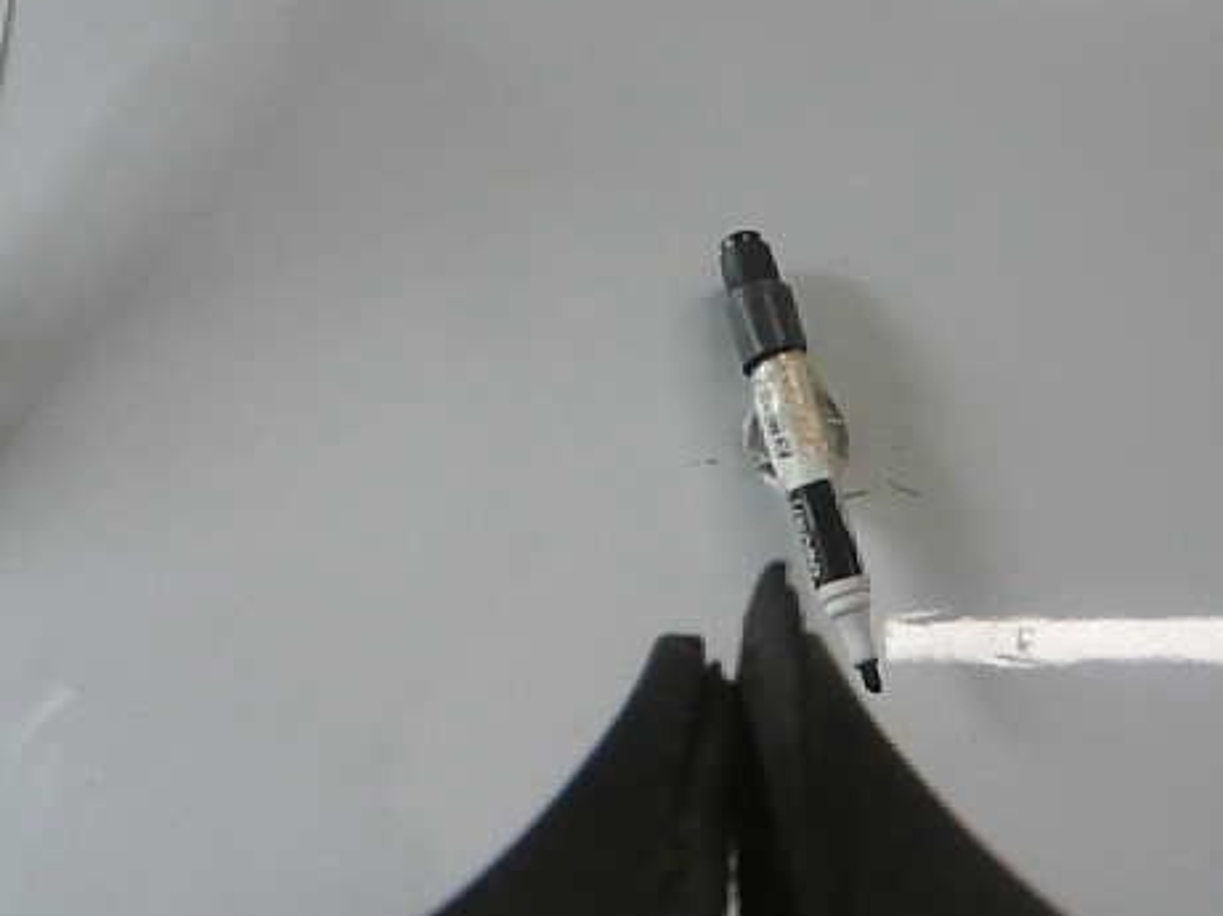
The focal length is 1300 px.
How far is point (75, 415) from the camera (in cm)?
39.7
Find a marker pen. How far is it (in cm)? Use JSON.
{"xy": [770, 335], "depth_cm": 36.6}
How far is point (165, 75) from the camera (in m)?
0.423
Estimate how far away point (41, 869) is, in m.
0.366
